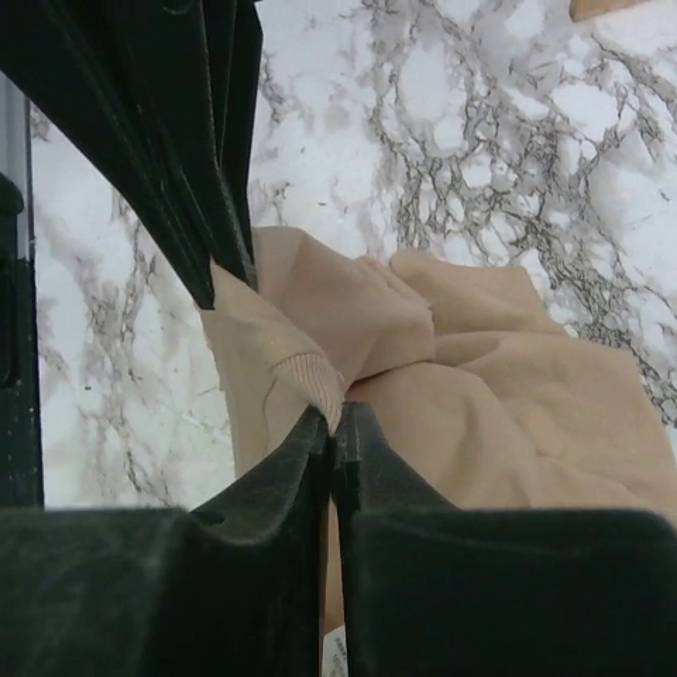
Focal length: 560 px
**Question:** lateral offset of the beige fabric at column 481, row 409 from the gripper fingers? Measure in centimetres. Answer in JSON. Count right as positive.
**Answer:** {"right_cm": 6.9}

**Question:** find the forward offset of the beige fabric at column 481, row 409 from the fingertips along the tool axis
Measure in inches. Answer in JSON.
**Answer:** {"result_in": 2.9}

